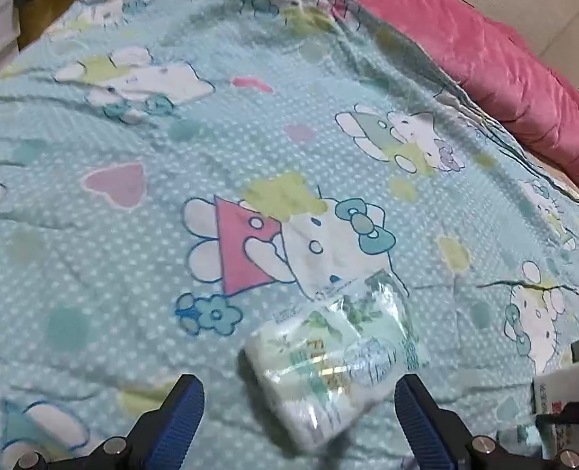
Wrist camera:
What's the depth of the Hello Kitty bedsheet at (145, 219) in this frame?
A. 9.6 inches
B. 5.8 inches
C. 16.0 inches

B

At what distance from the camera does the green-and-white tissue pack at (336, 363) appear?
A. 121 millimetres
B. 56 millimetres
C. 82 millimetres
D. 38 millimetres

A

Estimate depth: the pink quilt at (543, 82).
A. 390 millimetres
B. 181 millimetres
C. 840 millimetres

A

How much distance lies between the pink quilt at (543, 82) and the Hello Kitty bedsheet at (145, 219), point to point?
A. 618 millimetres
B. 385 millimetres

A

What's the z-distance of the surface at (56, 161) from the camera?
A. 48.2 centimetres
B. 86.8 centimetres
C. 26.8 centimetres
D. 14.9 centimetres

D

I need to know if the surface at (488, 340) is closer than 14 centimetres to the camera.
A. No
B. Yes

A

